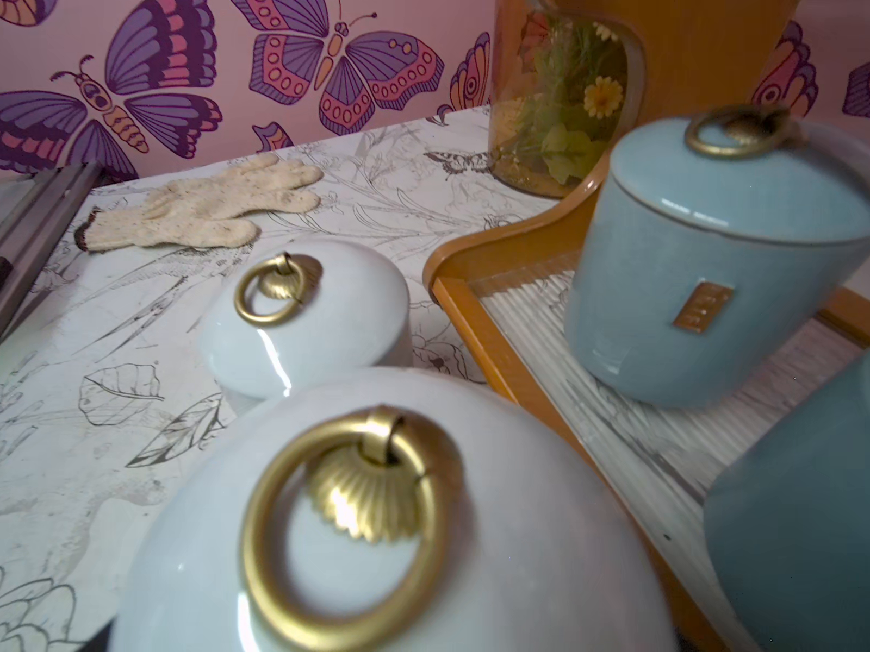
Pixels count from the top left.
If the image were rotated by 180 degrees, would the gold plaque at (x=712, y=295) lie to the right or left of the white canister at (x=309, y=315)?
left
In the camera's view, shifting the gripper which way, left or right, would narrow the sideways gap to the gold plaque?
right
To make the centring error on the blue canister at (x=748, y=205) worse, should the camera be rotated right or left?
left
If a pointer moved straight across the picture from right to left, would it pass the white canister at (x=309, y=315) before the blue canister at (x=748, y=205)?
no
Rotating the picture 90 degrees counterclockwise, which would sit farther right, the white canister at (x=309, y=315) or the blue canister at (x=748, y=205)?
the white canister
